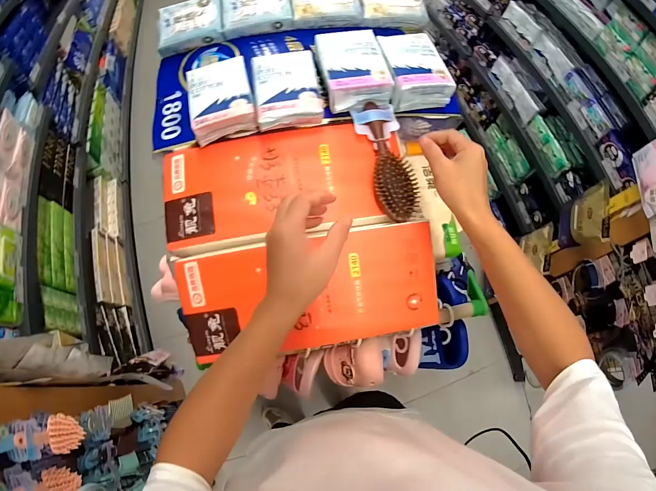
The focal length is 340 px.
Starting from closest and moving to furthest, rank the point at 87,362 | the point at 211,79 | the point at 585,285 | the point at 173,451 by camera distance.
the point at 173,451 → the point at 211,79 → the point at 87,362 → the point at 585,285

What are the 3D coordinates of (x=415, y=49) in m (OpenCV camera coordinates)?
(0.138, -0.326, 0.481)

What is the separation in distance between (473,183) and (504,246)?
0.078m

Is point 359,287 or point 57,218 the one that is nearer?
point 359,287

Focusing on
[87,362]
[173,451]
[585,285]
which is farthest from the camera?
[585,285]

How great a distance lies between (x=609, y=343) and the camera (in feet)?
2.745

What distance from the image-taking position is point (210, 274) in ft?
1.516

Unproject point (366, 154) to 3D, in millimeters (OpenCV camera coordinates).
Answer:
(58, -141, 511)

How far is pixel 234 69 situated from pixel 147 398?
40.36 inches

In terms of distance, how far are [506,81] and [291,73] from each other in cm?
111.8

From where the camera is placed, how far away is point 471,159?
35.2cm

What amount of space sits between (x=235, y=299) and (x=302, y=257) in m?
0.188

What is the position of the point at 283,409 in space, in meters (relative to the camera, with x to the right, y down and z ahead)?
(-0.195, 0.689, 1.314)

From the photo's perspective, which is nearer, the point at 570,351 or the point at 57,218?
the point at 570,351

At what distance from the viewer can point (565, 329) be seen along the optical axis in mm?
285

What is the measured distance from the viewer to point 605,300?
0.804 meters

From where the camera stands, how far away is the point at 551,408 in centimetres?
25.6

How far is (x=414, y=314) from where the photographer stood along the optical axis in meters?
0.490

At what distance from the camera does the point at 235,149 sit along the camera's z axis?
50.1 centimetres

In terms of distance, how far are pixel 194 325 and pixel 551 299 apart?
468 millimetres

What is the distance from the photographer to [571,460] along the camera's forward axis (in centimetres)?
18.2

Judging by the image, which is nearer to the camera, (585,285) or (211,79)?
(211,79)

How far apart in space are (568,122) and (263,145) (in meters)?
1.041
